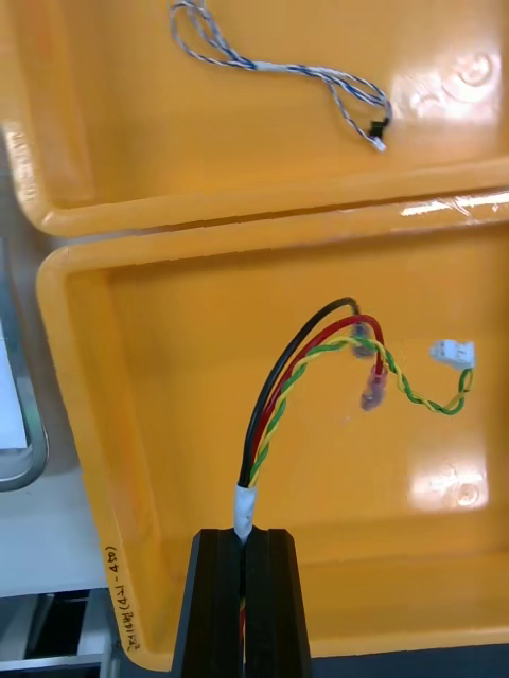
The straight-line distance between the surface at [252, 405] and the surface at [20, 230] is 20.8 cm.
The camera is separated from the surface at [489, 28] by 25.6 cm.
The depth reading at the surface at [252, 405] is 31.9 cm.
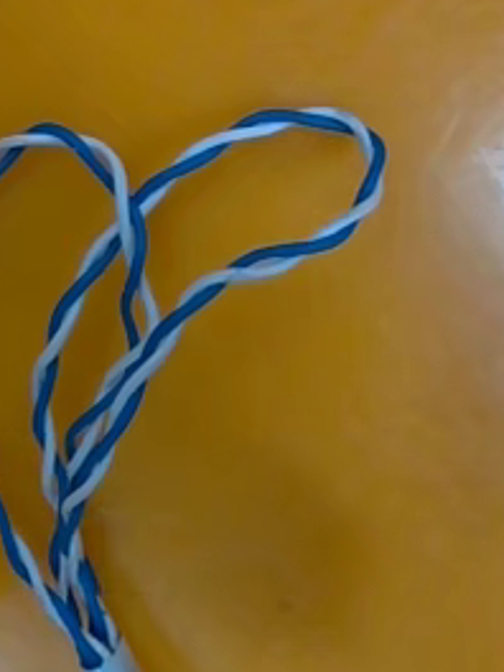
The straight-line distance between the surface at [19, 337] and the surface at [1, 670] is 4.4 cm.
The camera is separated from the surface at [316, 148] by 10.1 cm.
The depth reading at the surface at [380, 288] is 10.8 cm.
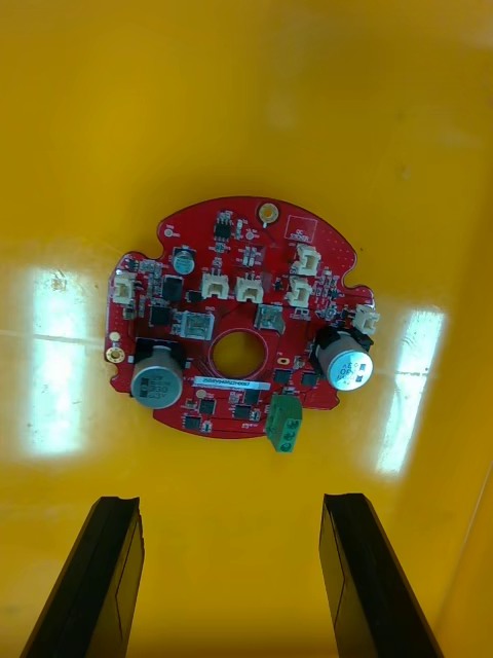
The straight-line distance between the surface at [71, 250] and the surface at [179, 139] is 5.1 cm.
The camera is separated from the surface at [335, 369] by 13.1 cm.
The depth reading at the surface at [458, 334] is 16.4 cm.
